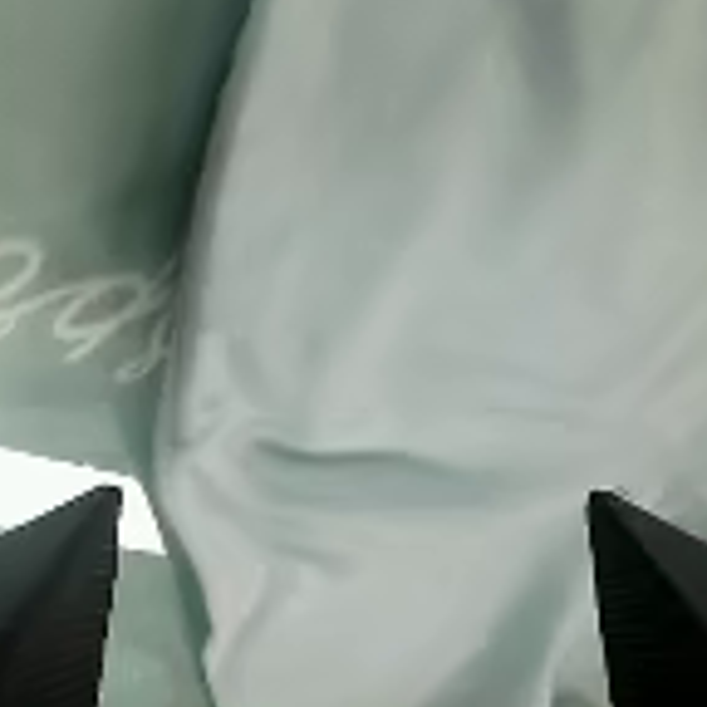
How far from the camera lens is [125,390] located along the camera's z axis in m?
0.222

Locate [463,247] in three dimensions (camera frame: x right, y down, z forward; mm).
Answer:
(24, -23, 252)

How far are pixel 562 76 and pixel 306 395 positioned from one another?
0.277ft

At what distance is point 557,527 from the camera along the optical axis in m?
0.336

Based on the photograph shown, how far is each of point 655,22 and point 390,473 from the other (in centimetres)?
11.7

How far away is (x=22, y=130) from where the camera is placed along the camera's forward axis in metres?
0.182

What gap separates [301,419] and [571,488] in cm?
10.9

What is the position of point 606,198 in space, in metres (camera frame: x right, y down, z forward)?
(0.058, -0.036, 0.270)

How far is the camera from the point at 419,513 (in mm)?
295

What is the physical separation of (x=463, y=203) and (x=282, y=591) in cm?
10.4

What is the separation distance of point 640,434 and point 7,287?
20.0 cm

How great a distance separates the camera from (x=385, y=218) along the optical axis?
23.5cm

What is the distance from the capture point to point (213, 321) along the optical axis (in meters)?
0.223

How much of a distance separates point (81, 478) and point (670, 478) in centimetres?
20.0

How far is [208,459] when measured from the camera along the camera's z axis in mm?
244

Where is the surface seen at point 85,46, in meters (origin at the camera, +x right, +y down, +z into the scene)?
(-0.041, -0.047, 0.181)

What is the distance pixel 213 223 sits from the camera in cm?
21.0

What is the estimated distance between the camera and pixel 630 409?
32.5 cm

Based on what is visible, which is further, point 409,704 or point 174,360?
point 409,704

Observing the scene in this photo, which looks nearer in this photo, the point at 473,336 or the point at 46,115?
the point at 46,115
